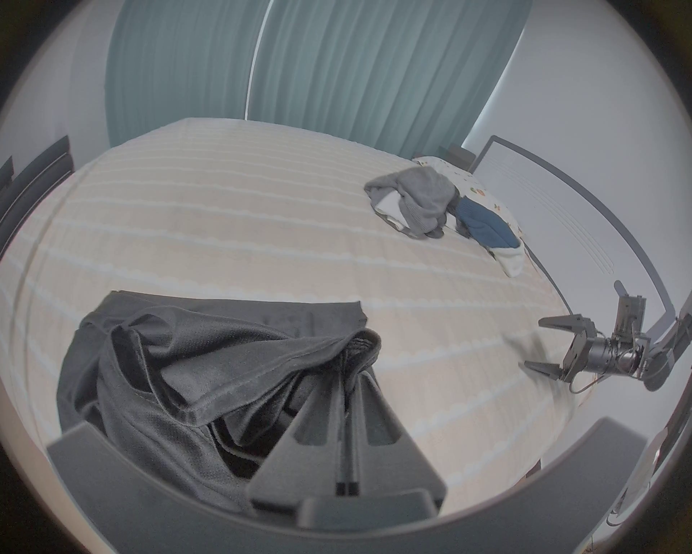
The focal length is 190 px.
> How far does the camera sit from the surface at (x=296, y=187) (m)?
0.382 meters
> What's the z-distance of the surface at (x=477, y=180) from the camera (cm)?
96.9 centimeters
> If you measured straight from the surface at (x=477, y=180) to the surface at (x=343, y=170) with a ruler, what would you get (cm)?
100.8 centimeters
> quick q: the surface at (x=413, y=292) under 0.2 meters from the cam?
no
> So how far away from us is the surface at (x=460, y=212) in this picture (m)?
0.494 meters
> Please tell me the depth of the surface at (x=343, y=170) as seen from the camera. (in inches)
21.0 inches
